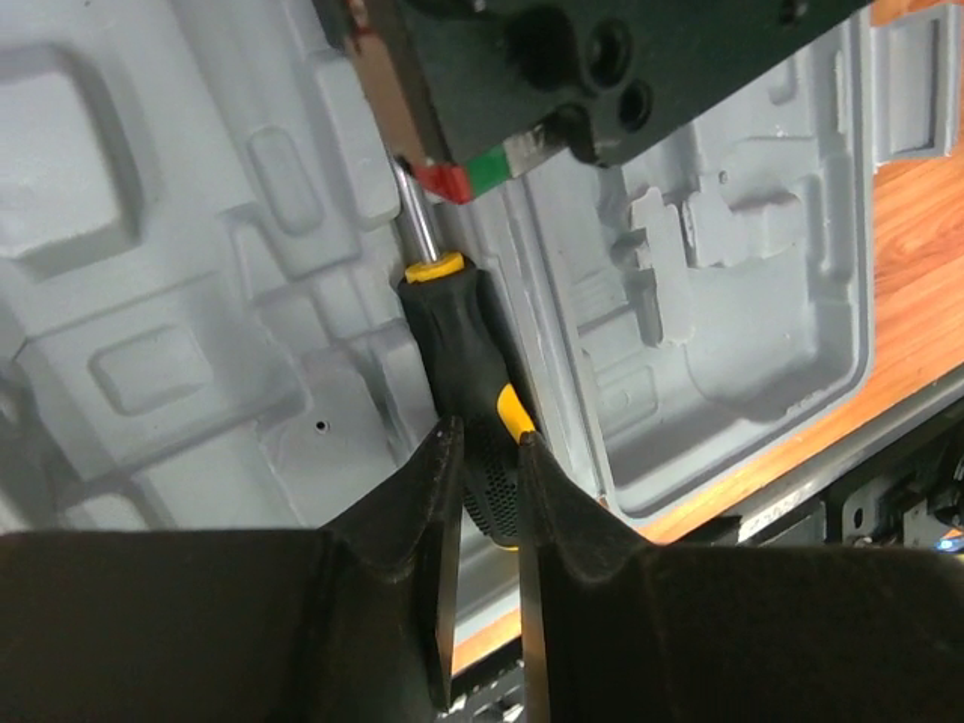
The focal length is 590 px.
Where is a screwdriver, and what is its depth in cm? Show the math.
Location: (467, 369)
Endpoints: (425, 364), (494, 342)
Apparent size = sqrt((494 - 425)^2 + (364 - 342)^2) = 72 px
True size ≈ 1.7 cm
Distance from the camera = focal length * true size / apparent size = 590 * 1.7 / 72 = 13.9 cm
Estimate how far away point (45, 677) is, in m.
0.03
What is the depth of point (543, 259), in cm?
13.8
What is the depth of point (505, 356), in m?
0.15
